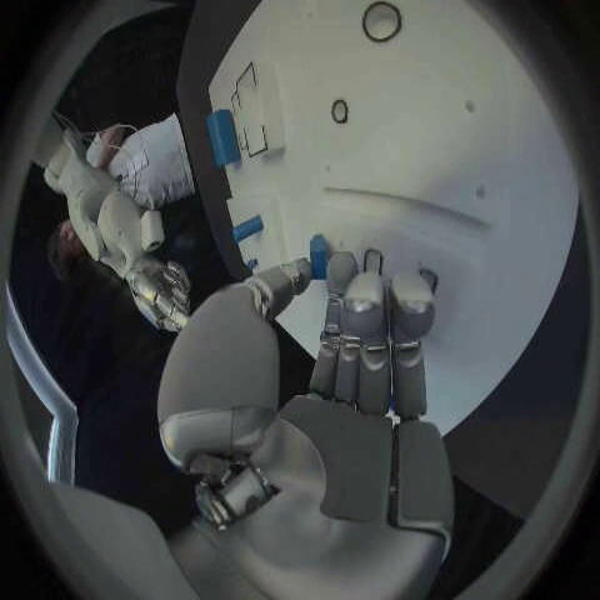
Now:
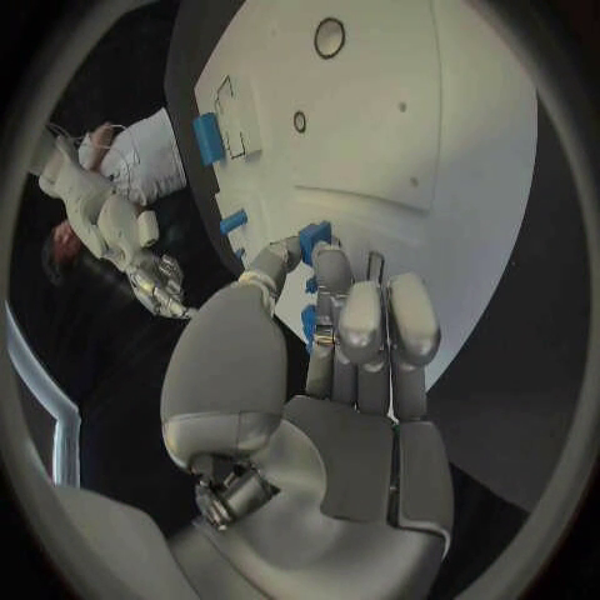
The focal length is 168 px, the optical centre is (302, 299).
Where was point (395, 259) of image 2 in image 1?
[450, 279]
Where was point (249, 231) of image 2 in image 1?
[264, 241]
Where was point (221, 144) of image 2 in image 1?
[237, 143]
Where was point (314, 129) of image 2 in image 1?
[357, 120]
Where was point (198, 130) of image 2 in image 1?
[211, 127]
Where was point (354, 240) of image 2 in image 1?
[399, 255]
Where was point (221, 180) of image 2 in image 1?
[234, 184]
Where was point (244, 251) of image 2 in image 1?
[256, 263]
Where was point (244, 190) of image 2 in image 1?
[260, 194]
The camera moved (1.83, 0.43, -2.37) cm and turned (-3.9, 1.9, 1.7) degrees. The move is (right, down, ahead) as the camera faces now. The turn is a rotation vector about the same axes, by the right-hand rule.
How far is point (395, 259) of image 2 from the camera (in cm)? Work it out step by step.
Same point in image 1: (450, 279)
Lens distortion: too large to triangulate
Depth by eye ≈ 9.8 cm
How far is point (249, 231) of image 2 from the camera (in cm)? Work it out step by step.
Same point in image 1: (264, 241)
Lens distortion: too large to triangulate
Depth by eye ≈ 23.8 cm
